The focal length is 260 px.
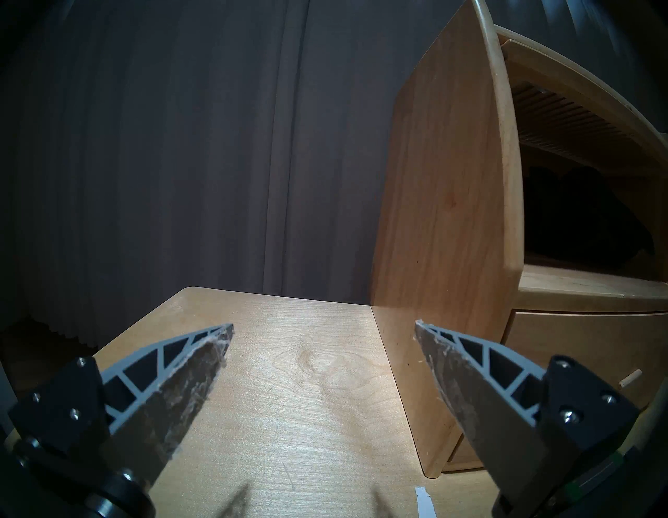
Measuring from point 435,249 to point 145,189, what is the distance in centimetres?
113.5

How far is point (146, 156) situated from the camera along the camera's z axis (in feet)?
2.986

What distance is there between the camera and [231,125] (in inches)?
35.07

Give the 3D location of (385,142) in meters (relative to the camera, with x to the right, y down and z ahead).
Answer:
(0.207, -0.429, 0.919)

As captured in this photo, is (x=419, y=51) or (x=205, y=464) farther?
(x=419, y=51)

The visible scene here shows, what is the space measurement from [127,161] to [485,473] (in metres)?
1.342

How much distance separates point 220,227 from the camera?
3.202ft

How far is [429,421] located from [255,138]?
980 mm

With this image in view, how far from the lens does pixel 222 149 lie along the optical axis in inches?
35.83

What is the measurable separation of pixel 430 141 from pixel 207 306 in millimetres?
420

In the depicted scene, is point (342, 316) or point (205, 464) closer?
point (205, 464)

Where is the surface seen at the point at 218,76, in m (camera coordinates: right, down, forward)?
(-0.417, -0.677, 0.848)

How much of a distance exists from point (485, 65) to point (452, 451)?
0.286 m

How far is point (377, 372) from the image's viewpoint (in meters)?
0.315

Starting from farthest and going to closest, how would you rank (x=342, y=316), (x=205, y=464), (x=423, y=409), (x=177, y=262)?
(x=177, y=262) > (x=342, y=316) > (x=423, y=409) > (x=205, y=464)

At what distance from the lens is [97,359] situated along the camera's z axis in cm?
25.6

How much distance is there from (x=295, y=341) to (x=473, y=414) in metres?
0.319

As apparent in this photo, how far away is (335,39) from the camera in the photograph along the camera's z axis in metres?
0.834

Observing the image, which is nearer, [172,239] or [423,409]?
[423,409]

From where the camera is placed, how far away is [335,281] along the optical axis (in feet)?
3.398

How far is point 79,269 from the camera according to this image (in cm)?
101.7

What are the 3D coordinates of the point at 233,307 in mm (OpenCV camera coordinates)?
(-170, 88, 439)

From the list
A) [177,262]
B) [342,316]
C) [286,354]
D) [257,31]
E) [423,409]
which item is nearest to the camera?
[423,409]
